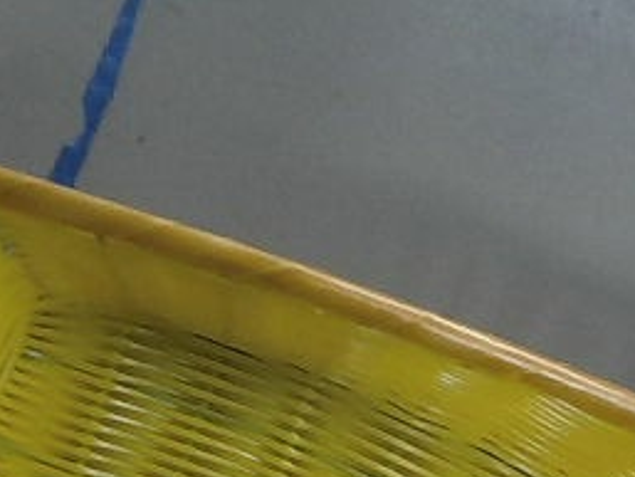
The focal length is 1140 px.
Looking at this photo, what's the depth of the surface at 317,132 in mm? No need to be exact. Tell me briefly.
That's 426 millimetres.

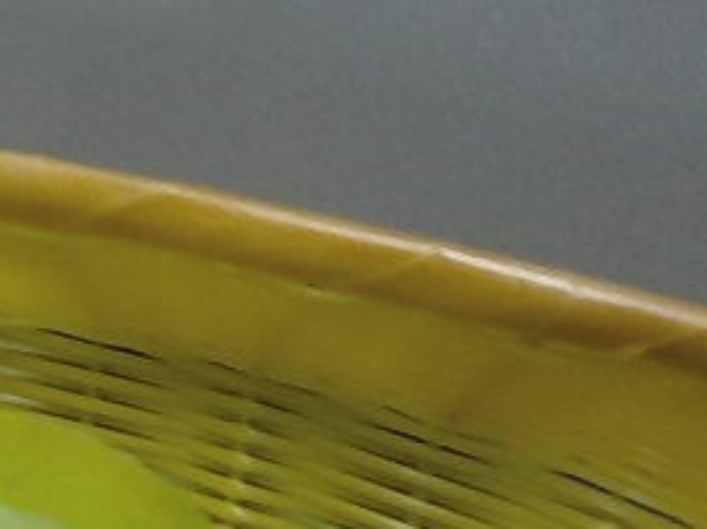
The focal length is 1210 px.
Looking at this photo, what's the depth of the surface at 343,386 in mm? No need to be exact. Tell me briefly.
That's 247 millimetres.

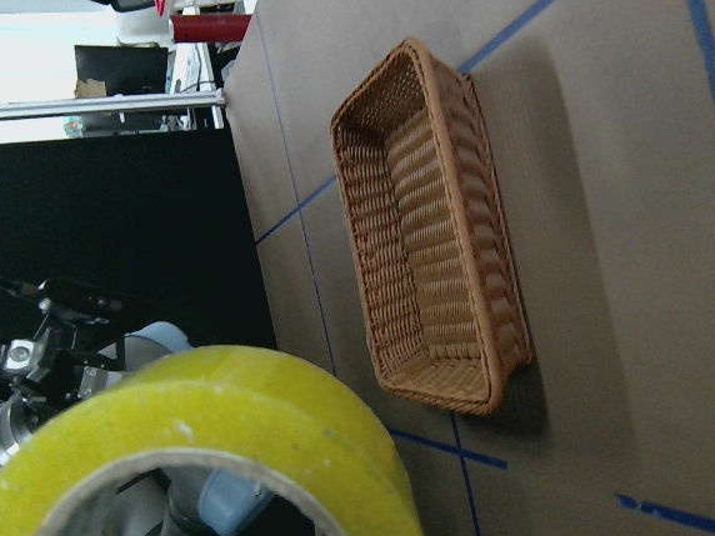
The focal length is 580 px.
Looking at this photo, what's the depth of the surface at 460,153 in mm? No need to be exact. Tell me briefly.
That's 512 millimetres.

